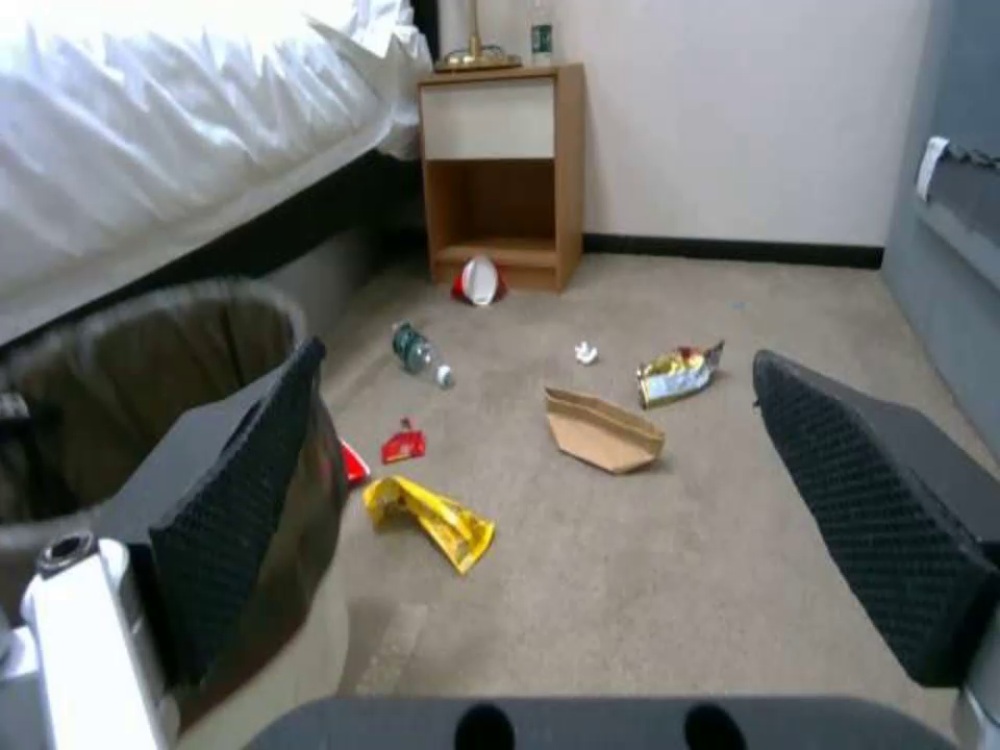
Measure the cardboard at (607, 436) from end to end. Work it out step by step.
True size ≈ 18.9 cm
Edges: (547, 409), (656, 458)
Apparent size = sqrt((656 - 547)^2 + (458 - 409)^2) = 120 px
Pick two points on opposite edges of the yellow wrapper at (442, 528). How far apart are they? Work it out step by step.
True size ≈ 17.7 cm
Edges: (367, 486), (483, 551)
Apparent size = sqrt((483 - 367)^2 + (551 - 486)^2) = 133 px
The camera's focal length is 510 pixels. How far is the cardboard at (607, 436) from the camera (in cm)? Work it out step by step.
Depth = focal length * true size / apparent size = 510 * 18.9 / 120 = 80.3 cm
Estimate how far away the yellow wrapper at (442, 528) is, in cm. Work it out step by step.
Depth = focal length * true size / apparent size = 510 * 17.7 / 133 = 67.9 cm
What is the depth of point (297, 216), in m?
1.042
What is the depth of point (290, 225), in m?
1.026
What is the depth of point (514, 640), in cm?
56.5
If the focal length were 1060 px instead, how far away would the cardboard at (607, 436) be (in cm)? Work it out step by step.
Depth = focal length * true size / apparent size = 1060 * 18.9 / 120 = 166.9 cm
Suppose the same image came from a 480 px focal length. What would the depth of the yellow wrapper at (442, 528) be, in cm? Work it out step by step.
Depth = focal length * true size / apparent size = 480 * 17.7 / 133 = 63.9 cm
